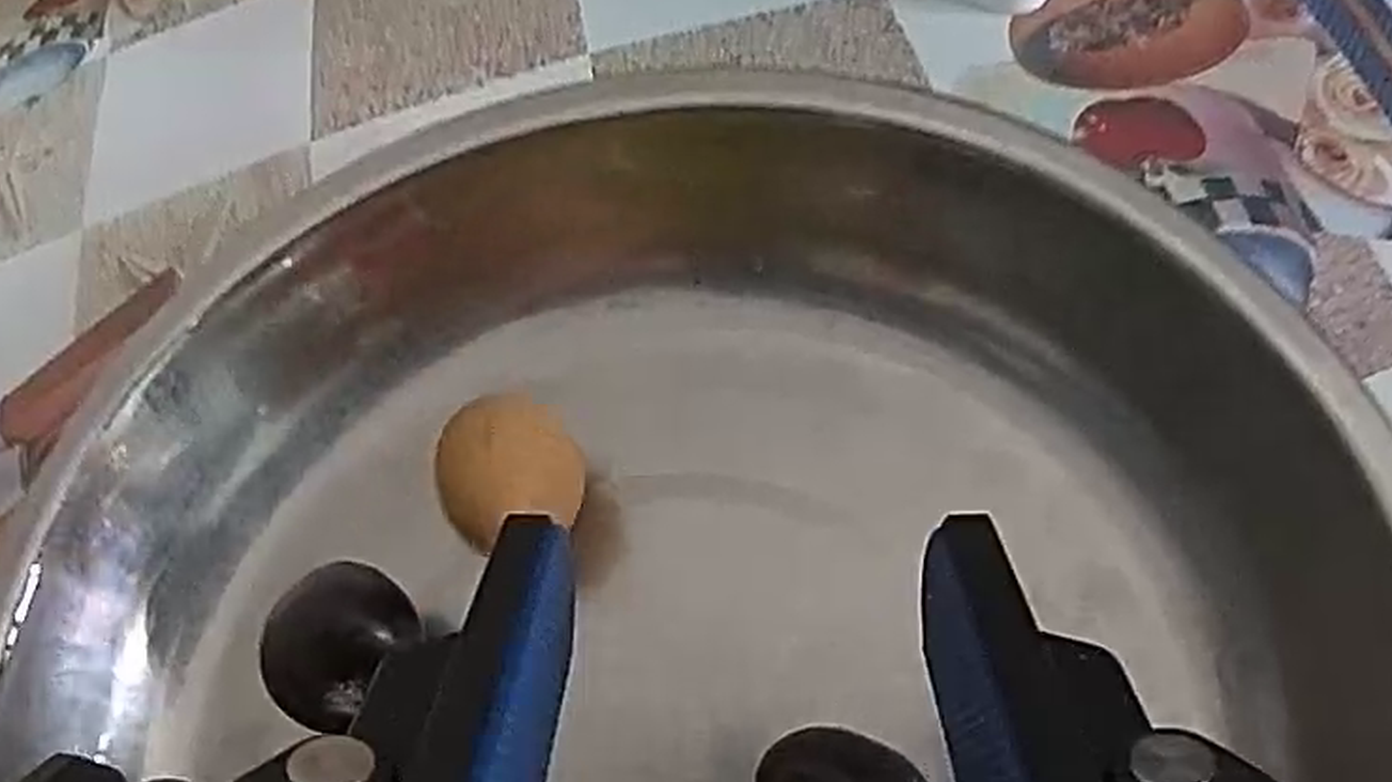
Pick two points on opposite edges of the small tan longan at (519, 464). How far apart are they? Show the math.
Real size ≈ 2.5 cm
Opposite edges: (437, 489), (579, 447)
Apparent size = sqrt((579 - 437)^2 + (489 - 447)^2) = 148 px
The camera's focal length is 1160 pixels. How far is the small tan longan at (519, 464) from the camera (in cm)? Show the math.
Distance = focal length * real size / apparent size = 1160 * 2.5 / 148 = 19.6 cm
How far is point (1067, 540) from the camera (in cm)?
17.4
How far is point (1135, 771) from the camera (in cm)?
7.5
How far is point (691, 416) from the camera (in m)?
0.199
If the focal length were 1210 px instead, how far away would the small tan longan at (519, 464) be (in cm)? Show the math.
Distance = focal length * real size / apparent size = 1210 * 2.5 / 148 = 20.4 cm
